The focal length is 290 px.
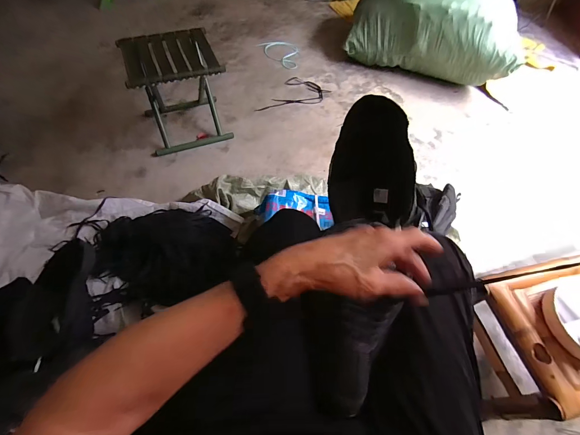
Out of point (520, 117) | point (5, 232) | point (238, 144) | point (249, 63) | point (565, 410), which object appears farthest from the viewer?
point (249, 63)

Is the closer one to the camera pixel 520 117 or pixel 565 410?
pixel 565 410

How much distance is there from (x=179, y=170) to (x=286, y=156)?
0.414m

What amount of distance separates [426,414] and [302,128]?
1096 millimetres

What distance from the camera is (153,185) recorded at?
1.057m

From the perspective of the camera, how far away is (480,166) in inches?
46.44

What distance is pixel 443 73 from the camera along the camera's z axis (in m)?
1.397

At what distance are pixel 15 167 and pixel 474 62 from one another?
1920mm

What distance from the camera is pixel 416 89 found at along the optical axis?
1.510 meters

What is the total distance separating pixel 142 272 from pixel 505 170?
1308 millimetres

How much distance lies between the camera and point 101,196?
1002mm

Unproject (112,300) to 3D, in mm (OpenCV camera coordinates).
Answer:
(-464, 219, 746)

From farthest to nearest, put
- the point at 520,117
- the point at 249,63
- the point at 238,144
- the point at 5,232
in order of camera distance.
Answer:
the point at 249,63
the point at 520,117
the point at 238,144
the point at 5,232

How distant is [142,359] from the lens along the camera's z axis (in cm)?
20.6

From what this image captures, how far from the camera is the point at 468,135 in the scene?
4.223ft

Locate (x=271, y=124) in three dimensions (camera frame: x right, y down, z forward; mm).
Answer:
(-83, -402, 1269)

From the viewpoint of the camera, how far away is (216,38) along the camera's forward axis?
177.8 cm

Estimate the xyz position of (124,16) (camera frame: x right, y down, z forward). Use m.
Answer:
(-0.980, -1.190, 1.712)

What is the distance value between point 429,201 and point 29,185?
1.297 m

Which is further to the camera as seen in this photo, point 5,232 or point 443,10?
point 443,10

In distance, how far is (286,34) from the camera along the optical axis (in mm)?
1714

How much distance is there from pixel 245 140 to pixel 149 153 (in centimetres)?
38.5
